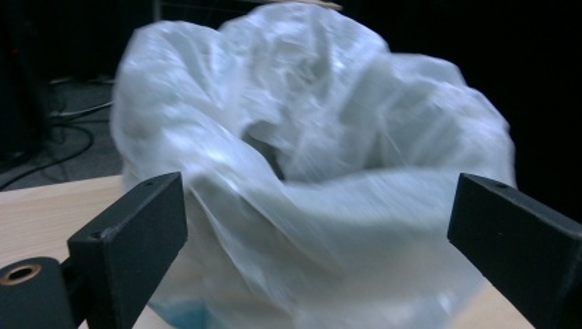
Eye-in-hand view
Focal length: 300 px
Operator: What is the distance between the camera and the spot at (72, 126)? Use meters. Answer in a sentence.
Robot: The z-distance from the camera to the spot at (72, 126) is 1.55 m.
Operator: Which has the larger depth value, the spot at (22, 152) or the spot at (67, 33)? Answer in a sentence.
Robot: Measured from the camera, the farther of the spot at (22, 152) and the spot at (67, 33) is the spot at (67, 33).
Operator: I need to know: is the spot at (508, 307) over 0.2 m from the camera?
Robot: yep
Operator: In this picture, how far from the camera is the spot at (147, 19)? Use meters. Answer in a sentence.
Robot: From the viewpoint of this photo, the spot at (147, 19) is 1.84 m away.
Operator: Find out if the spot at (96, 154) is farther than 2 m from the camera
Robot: nope
